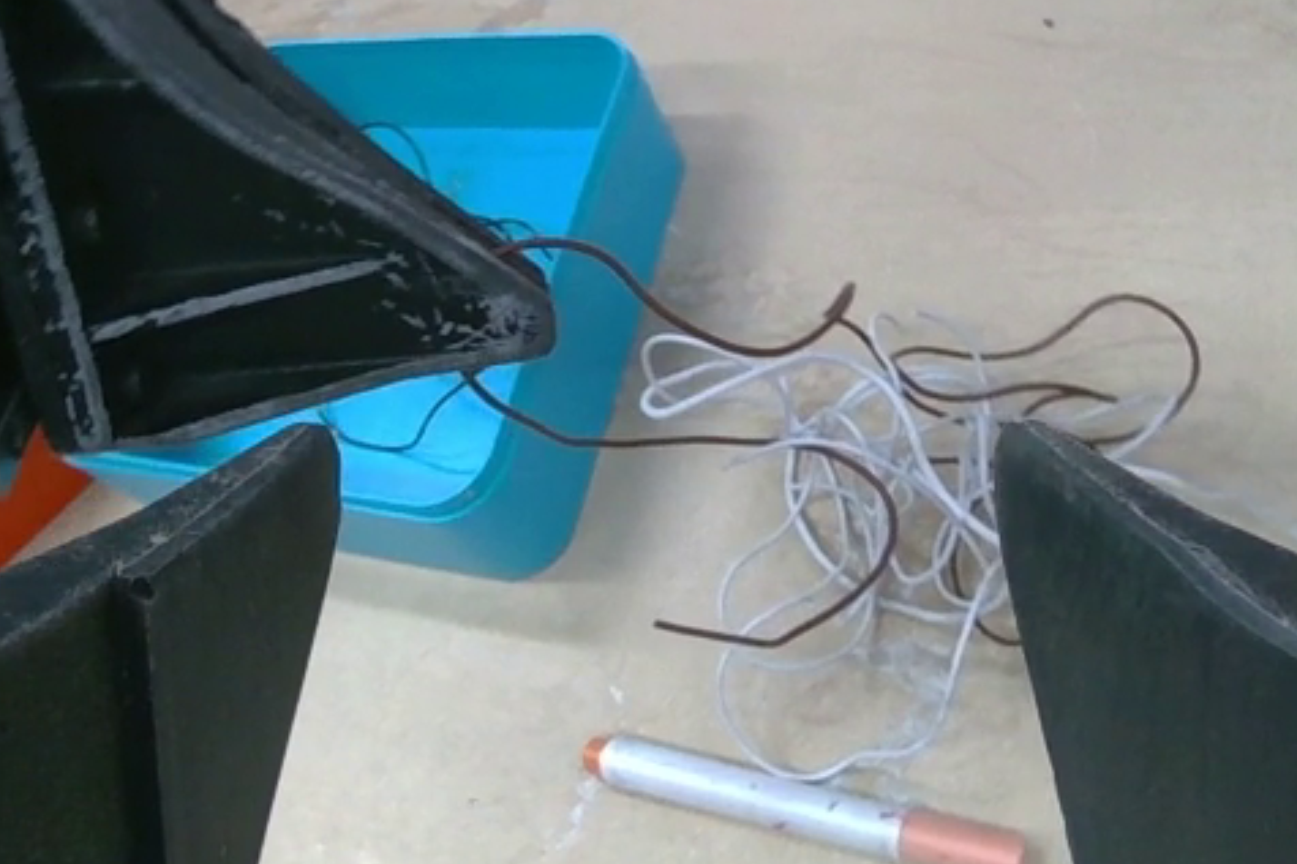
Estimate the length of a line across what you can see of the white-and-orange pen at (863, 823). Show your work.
Actual size ≈ 12.2 cm
Endpoints: (585, 754), (1021, 863)
Size in the image = √((1021 - 585)² + (863 - 754)²) = 449 px
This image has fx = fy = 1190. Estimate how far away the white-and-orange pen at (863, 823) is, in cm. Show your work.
Depth = focal length · actual size / size in the image = 1190 · 12.2 / 449 = 32.3 cm
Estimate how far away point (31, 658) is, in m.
0.079
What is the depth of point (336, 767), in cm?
37.2
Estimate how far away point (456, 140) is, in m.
0.494
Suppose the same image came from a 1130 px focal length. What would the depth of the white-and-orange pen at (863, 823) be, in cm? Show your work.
Depth = focal length · actual size / size in the image = 1130 · 12.2 / 449 = 30.7 cm
